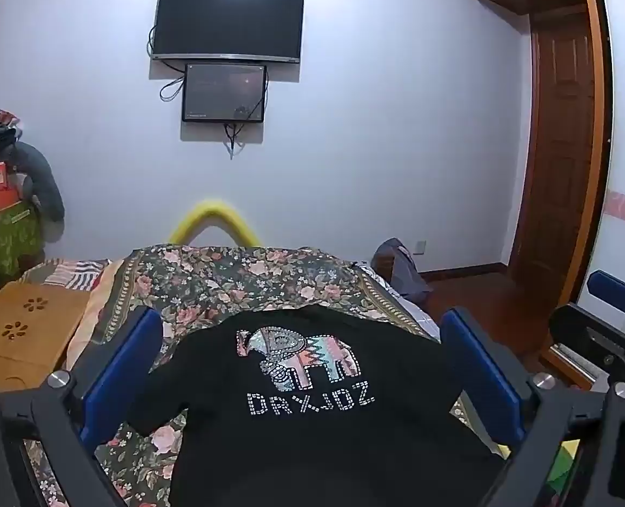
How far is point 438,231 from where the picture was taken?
6.859 feet

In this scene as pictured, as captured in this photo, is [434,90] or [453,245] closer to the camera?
[434,90]

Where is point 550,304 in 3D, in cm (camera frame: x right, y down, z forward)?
(163.5, 40.4, 184.9)

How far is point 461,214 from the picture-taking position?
2099 millimetres

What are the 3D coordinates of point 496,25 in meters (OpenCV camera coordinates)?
(1.342, -1.560, 1.667)

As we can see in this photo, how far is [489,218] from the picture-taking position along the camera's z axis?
2.19 m

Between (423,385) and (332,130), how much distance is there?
57.20 inches

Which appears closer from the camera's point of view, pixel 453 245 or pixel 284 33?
pixel 284 33

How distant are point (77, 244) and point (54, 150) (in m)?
0.53

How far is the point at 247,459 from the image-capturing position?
312mm

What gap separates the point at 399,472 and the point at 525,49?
2.73m

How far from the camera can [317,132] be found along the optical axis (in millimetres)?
1640

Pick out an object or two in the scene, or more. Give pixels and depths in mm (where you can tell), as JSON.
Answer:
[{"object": "wardrobe", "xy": [559, 169], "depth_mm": 1730}, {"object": "floral bedspread", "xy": [246, 277], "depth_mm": 942}, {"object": "low wooden table", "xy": [13, 337]}, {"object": "small black shirt", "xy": [300, 439], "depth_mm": 359}]

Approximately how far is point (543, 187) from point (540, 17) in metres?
1.29

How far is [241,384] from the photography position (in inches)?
17.62

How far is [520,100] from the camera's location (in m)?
1.93

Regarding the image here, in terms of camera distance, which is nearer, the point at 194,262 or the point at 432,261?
the point at 194,262

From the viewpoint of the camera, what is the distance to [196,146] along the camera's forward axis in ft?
4.95
